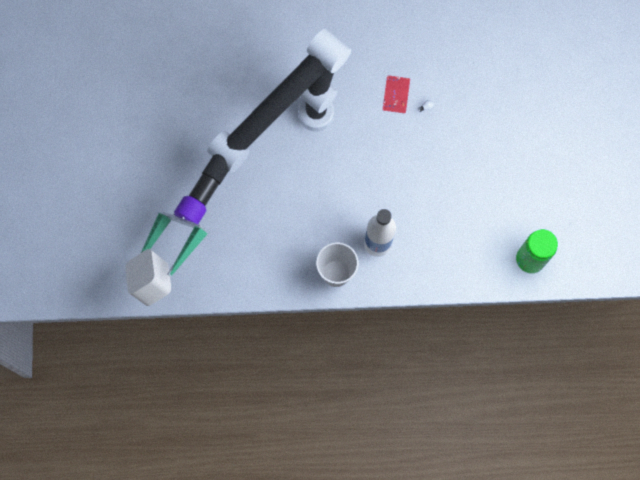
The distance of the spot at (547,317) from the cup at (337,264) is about 3.4 ft.
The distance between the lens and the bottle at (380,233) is 8.1 ft.
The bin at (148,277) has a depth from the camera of 8.0 ft.
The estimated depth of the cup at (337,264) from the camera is 8.6 ft.
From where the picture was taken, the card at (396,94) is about 8.9 ft away.
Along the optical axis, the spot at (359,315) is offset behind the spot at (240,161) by 2.8 ft.
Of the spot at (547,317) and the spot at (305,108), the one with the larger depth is the spot at (547,317).
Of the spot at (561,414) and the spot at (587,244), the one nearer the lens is the spot at (587,244).
